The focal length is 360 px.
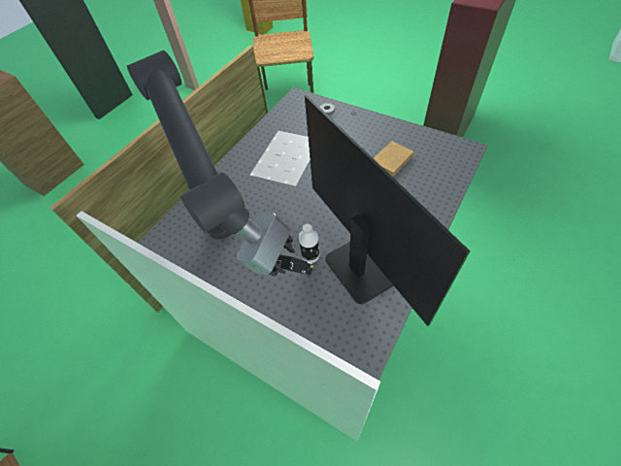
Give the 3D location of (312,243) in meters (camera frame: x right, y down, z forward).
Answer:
(0.008, 0.033, 1.173)

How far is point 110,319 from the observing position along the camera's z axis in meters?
2.007

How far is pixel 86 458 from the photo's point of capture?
1.623 m

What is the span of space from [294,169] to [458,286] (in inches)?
44.84

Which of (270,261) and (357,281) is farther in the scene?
(357,281)

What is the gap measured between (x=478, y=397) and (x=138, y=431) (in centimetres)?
157.6

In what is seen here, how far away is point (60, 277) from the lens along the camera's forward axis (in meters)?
2.190

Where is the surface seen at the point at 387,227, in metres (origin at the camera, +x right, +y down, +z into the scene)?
(0.193, -0.013, 0.905)

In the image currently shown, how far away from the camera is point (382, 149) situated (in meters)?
1.572

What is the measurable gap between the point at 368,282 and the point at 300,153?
685mm

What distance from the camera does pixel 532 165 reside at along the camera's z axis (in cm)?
246.8

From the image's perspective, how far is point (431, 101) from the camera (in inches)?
84.22

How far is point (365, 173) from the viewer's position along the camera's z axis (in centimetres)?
87.6

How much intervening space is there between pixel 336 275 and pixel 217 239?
0.463 metres

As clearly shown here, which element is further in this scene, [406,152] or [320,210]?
[406,152]

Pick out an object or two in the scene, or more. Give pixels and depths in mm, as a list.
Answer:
- bottle (309, 244): 1171 mm
- box (393, 157): 1496 mm

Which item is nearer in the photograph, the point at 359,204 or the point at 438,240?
the point at 438,240

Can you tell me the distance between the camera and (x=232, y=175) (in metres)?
1.538
